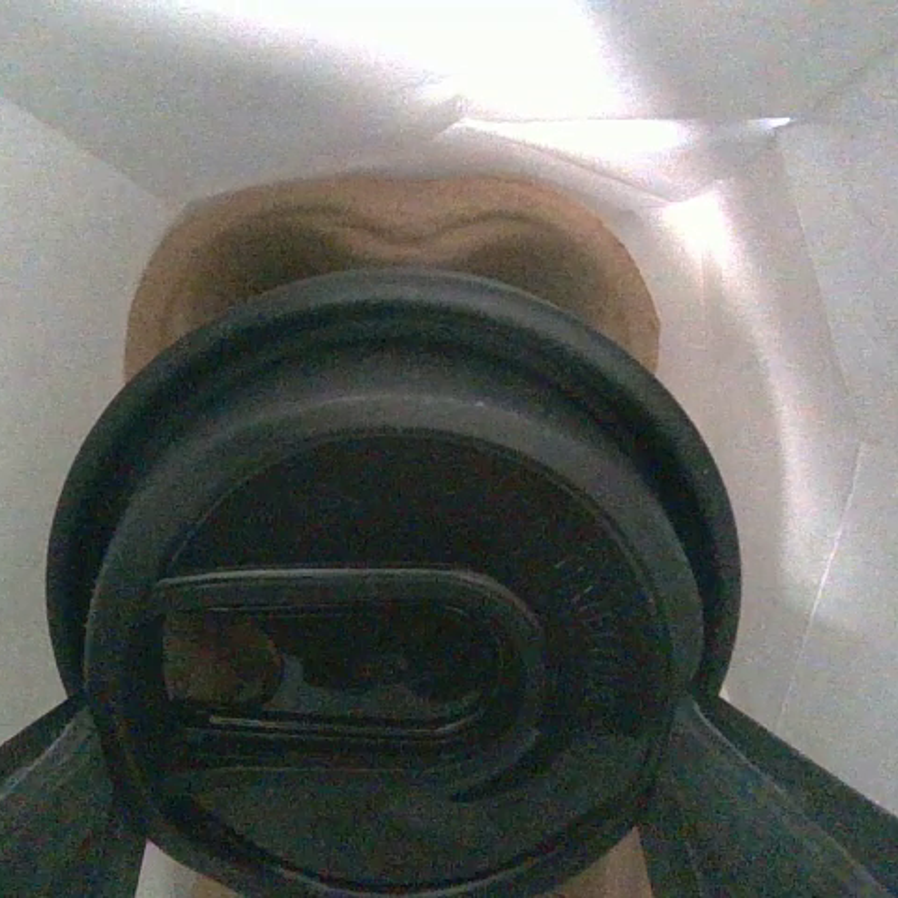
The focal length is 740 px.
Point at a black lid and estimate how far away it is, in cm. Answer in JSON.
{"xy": [397, 565], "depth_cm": 8.3}
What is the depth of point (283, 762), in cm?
8.9
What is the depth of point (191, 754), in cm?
8.7
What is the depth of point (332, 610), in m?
0.086
